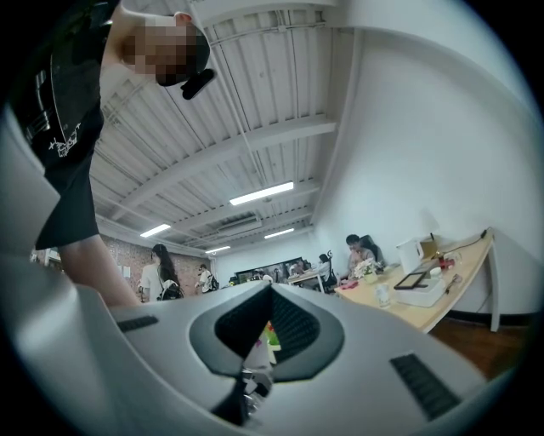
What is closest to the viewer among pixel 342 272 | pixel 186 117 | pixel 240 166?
pixel 186 117

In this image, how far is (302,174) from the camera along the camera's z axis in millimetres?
3041

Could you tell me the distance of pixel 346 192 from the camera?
220.9 centimetres

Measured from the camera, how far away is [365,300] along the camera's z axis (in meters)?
0.592

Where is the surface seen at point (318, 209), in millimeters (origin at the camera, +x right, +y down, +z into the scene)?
(1523, -185, 4045)

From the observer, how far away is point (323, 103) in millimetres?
1531

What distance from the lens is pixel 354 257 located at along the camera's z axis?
1727 mm

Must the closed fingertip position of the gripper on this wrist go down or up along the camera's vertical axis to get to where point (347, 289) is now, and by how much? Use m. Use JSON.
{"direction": "down", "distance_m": 0.585}

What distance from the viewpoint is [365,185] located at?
1627 mm

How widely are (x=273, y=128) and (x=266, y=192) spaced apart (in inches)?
41.72

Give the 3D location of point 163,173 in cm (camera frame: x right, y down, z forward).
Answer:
(-193.4, -75.6, 183.7)

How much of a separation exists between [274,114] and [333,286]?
12.442 ft

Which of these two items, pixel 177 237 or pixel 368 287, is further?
pixel 177 237

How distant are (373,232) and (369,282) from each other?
3.907 feet

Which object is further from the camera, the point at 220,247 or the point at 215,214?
the point at 220,247

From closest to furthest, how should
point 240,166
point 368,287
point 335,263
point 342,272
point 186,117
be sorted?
point 368,287 < point 186,117 < point 240,166 < point 342,272 < point 335,263

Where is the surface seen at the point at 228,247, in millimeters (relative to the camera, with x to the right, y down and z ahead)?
(-1694, 1240, 4781)

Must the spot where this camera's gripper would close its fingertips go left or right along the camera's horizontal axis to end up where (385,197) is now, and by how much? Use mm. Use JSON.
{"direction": "right", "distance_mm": 1436}

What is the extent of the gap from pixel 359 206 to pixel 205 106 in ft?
8.980

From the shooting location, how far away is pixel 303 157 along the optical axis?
252.0 cm

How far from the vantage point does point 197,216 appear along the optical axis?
3454 millimetres

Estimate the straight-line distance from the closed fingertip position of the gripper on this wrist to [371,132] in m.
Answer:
1.919

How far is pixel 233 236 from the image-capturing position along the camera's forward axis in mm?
4706

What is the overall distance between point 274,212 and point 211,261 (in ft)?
11.522

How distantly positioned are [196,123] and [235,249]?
14.221 ft

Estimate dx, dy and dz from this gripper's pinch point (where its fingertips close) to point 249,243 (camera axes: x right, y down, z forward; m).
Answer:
(-0.846, 1.005, 4.715)

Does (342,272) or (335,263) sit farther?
(335,263)
